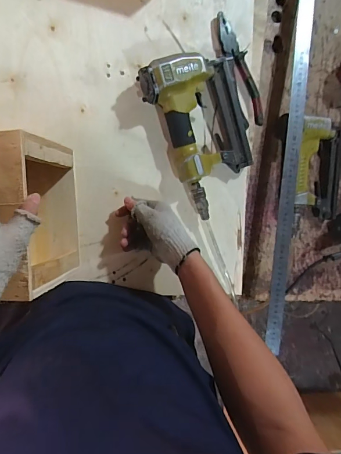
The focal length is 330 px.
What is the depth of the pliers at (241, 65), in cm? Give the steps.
Edges: (216, 17), (263, 116)
Physical size across the view ≈ 19.0 cm
Apparent size = √((263 − 216)² + (116 − 17)²) = 110 px
Depth = focal length × physical size / apparent size = 330 × 19.0 / 110 = 57.0 cm
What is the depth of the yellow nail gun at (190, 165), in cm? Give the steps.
Edges: (167, 56), (208, 220)
Physical size across the view ≈ 28.6 cm
Apparent size = √((208 − 167)² + (220 − 56)²) = 169 px
Depth = focal length × physical size / apparent size = 330 × 28.6 / 169 = 55.8 cm
